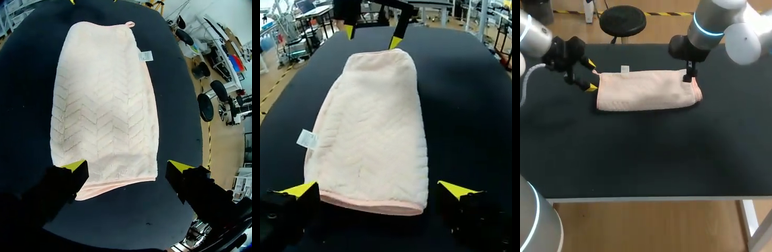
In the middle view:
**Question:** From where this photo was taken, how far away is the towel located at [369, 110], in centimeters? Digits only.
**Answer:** 26.4

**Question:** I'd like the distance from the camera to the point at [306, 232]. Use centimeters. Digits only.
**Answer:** 16.8

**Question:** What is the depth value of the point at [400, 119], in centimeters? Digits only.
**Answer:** 24.4

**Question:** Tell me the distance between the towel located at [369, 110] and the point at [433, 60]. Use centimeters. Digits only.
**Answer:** 27.3

